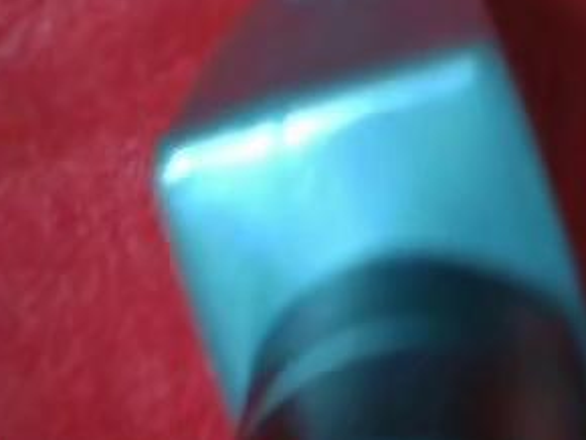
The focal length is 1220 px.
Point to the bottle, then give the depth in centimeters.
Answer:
[366,190], 10.7 centimeters

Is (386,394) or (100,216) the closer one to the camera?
(386,394)

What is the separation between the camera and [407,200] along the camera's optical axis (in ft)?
0.349

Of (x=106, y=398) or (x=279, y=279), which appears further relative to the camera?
(x=106, y=398)

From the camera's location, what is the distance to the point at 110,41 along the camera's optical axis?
208 millimetres

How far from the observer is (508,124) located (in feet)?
0.345

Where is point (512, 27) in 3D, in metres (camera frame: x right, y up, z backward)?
(0.036, 0.032, -0.202)

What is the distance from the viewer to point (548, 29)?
0.662 feet

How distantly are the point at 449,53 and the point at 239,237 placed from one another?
0.025 meters

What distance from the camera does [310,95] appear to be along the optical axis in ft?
0.355

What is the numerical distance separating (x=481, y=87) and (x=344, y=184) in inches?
0.58

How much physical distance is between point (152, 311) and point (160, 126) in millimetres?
34

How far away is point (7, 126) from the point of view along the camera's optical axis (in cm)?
21.5

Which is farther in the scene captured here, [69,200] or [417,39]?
[69,200]

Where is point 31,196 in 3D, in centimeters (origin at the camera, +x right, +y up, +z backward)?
(-4.5, 0.4, -21.9)

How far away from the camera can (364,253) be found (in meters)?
0.108

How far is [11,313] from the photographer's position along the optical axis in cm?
22.6
